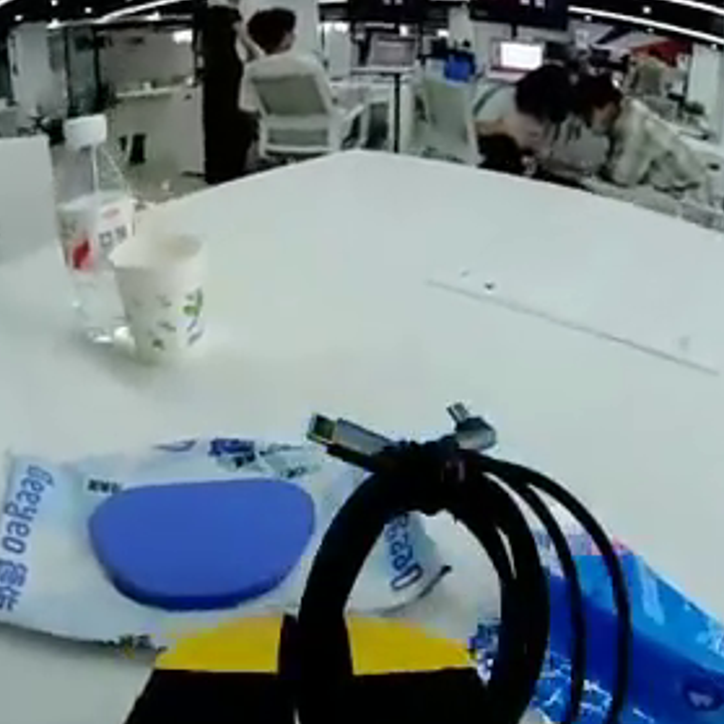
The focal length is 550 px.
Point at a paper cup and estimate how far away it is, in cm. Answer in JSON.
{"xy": [159, 265], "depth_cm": 35.3}
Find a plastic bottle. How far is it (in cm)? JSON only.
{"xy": [89, 188], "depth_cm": 36.7}
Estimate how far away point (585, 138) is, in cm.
202.5
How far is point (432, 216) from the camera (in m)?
0.72
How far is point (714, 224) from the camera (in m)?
1.81
